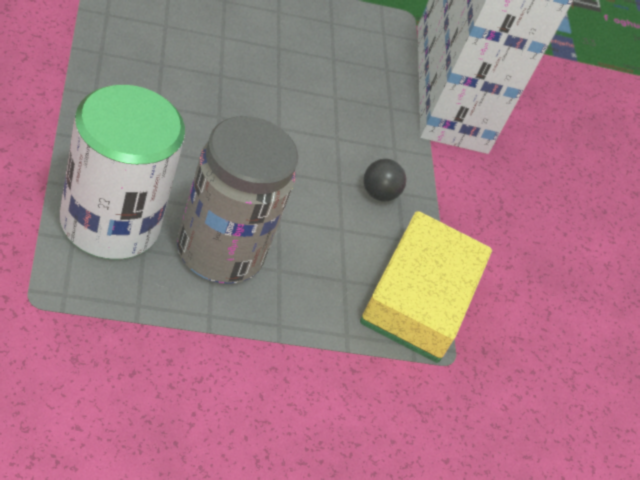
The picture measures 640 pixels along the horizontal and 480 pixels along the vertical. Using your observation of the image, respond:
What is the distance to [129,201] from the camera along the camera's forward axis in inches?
30.60

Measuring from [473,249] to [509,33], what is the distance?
0.584ft

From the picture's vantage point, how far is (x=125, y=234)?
2.639 feet

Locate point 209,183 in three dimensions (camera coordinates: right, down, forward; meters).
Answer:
(-0.075, -0.038, 0.771)

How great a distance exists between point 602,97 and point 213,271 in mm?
487

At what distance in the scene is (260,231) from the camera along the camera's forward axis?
2.616 feet

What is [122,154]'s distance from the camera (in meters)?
0.747

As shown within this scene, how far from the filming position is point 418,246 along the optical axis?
0.871m

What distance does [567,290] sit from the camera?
0.936 metres

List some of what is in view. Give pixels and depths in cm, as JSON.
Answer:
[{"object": "jar", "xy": [237, 199], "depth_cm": 76.7}, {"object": "sponge", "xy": [427, 287], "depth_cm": 84.6}]

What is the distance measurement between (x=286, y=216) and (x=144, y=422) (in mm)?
223

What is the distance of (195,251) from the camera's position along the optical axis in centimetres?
81.9

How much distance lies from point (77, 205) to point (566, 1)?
15.98 inches

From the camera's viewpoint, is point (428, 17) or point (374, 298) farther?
point (428, 17)

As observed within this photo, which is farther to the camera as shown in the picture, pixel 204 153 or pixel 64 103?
pixel 64 103

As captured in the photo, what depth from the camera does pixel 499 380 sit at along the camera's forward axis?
33.69 inches

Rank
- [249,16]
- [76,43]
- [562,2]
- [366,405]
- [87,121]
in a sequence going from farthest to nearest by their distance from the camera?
[249,16], [76,43], [562,2], [366,405], [87,121]

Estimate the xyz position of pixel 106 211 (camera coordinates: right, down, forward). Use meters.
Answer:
(-0.146, -0.020, 0.784)
